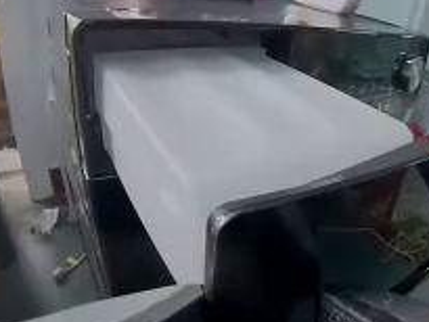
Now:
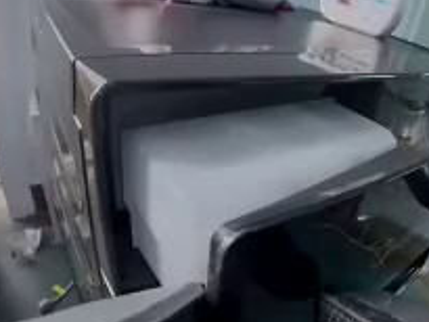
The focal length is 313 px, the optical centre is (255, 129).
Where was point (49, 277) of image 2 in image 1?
[63, 250]
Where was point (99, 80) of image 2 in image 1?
[77, 20]
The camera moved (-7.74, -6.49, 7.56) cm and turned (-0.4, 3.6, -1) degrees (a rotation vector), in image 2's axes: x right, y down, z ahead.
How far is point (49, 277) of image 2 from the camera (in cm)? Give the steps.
In image 1: (63, 250)
Lens distortion: too large to triangulate
Depth by eye ≈ 82.1 cm
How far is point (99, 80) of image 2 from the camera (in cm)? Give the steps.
In image 1: (77, 20)
Lens distortion: too large to triangulate
Depth by eye ≈ 12.4 cm
